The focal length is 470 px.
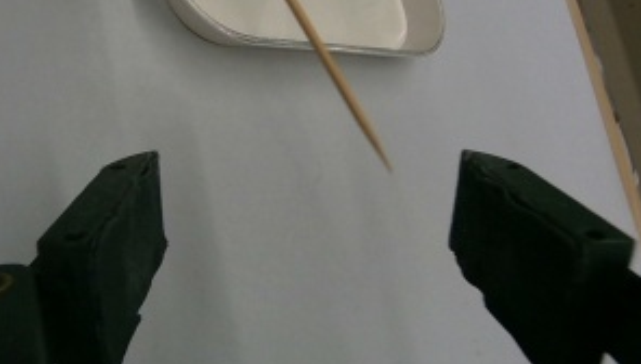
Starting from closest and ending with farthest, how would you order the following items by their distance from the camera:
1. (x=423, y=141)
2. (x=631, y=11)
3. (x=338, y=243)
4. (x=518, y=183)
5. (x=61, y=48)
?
(x=518, y=183) → (x=61, y=48) → (x=338, y=243) → (x=423, y=141) → (x=631, y=11)

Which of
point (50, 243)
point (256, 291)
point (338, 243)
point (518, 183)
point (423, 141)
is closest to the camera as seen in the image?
point (50, 243)

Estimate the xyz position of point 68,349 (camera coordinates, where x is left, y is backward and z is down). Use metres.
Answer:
(0.035, -0.063, 0.023)

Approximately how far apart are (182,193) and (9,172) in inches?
1.96

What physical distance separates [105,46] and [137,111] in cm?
2.3

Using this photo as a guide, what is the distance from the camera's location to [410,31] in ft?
0.784

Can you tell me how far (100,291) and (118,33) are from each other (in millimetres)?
107

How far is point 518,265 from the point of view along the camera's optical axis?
0.082 m

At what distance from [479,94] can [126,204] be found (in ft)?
0.820

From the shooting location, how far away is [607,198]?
37.2 cm

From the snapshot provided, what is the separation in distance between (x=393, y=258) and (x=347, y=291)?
0.101 ft

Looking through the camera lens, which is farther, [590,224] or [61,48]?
[61,48]

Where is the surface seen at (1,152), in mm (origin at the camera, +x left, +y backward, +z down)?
(84, -114, -7)

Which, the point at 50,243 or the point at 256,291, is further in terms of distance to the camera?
the point at 256,291

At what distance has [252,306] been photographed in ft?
0.513

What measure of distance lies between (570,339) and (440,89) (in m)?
0.199

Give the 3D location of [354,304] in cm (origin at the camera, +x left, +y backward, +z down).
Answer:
(-1.2, -18.7, 4.7)

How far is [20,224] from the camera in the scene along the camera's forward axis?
11.4cm

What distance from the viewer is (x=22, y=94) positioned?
0.393 ft

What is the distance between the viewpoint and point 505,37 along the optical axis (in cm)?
32.0

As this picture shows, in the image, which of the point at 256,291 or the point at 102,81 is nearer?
the point at 102,81

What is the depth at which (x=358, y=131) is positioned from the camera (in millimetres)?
209

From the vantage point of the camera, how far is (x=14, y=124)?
117 mm
